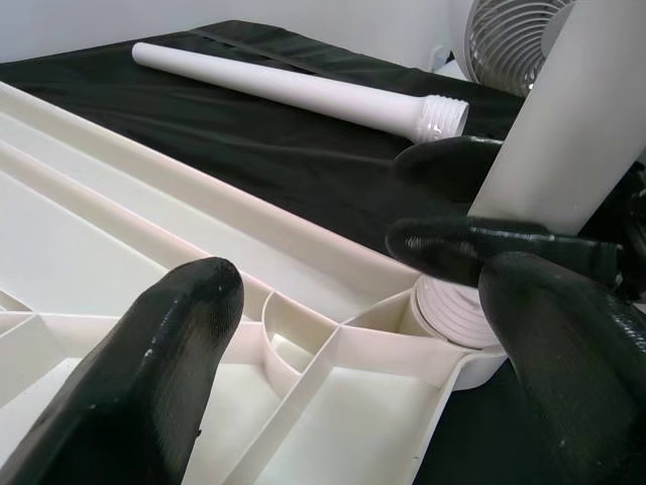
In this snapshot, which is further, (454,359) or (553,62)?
(454,359)

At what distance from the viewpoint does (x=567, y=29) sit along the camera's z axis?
0.398 feet

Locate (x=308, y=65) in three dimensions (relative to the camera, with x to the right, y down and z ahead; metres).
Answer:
(-0.020, -0.201, 0.471)

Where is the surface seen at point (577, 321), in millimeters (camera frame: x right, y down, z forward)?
(42, 14, 68)

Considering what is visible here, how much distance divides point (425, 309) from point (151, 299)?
133 mm

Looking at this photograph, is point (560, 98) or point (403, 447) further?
point (403, 447)

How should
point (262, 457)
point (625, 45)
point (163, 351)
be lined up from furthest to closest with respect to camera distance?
1. point (262, 457)
2. point (625, 45)
3. point (163, 351)

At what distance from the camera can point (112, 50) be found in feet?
1.51

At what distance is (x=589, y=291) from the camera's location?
0.07 m

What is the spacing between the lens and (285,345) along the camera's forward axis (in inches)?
7.76

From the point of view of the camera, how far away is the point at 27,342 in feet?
0.55

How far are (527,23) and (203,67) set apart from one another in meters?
0.35

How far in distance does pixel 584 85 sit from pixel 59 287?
237mm

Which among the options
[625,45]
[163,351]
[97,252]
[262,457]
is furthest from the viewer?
[97,252]

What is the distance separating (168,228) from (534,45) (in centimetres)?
44.2

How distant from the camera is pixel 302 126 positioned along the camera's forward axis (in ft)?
1.20

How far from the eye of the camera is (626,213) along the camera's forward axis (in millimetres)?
134

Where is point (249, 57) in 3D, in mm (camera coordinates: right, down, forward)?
(-89, -215, 481)

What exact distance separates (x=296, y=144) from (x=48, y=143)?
0.18m

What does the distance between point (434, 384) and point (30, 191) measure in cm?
27.0

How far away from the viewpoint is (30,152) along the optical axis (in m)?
0.29

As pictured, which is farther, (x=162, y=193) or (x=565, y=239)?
(x=162, y=193)

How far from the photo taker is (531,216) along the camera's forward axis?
13.0 centimetres
